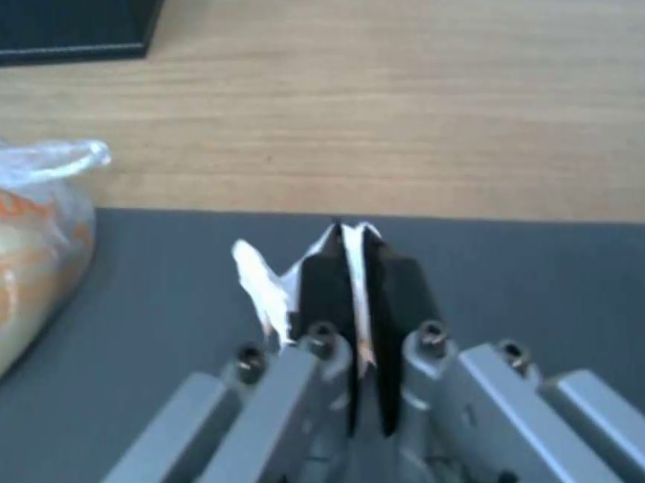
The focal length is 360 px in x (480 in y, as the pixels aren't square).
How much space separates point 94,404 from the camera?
15.1 cm

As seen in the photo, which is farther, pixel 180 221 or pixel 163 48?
pixel 163 48

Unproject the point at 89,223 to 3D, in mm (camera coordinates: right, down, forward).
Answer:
(-122, -7, 189)

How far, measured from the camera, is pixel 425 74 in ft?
0.984

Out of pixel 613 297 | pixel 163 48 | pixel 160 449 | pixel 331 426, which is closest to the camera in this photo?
pixel 160 449

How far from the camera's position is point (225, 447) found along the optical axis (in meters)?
0.063

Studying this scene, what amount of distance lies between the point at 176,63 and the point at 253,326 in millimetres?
204

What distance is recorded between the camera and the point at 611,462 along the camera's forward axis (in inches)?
2.59

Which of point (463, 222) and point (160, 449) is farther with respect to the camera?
point (463, 222)

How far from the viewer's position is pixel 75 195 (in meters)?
0.189

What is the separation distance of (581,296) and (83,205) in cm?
26.7

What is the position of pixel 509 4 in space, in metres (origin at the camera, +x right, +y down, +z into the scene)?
(0.195, -0.185, 0.377)

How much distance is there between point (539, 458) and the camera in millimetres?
61

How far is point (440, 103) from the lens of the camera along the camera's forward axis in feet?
0.918

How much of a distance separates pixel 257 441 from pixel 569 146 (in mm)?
286

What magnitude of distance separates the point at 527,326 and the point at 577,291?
39 millimetres

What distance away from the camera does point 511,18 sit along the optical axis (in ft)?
1.183

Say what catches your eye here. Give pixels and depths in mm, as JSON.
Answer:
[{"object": "crumpled tissue", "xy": [263, 287], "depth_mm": 149}]
